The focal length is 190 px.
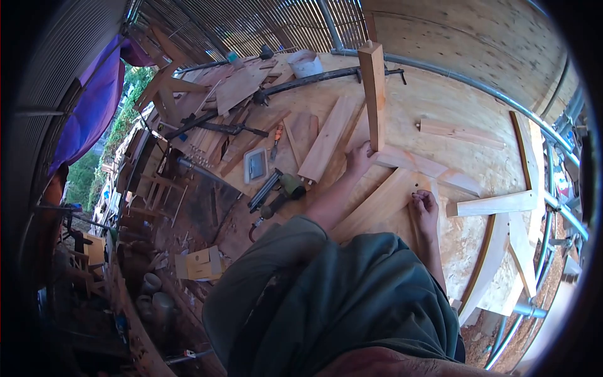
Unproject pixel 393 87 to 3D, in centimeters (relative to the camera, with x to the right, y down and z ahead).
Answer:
(43.0, -42.4, 72.5)

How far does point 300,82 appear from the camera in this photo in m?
0.845

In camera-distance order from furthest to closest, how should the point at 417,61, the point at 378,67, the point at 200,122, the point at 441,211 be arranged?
the point at 200,122 → the point at 417,61 → the point at 441,211 → the point at 378,67

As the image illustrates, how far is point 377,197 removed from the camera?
581 millimetres

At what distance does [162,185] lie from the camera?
2059mm

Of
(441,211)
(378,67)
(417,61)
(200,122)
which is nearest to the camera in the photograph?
(378,67)

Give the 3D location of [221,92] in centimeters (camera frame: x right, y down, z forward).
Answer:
(-45.6, -52.3, 98.5)

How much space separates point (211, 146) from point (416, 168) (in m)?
0.951

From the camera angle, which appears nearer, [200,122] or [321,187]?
[321,187]

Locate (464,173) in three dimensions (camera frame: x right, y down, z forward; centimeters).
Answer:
(57.6, -2.7, 48.5)

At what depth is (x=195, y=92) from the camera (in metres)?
1.421

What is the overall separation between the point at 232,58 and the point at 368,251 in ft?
4.632

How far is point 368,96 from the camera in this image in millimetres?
405

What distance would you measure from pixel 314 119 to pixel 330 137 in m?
0.141

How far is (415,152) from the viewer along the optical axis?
600 mm

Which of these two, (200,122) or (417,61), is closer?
(417,61)

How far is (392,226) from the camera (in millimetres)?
567

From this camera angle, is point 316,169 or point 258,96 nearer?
point 316,169

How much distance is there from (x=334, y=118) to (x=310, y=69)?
12.30 inches

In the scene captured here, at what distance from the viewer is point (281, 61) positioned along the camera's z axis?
1.103 meters

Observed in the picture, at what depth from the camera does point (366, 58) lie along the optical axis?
29.4 centimetres

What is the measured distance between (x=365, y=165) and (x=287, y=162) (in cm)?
33.8

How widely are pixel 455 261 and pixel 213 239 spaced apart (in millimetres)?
1929
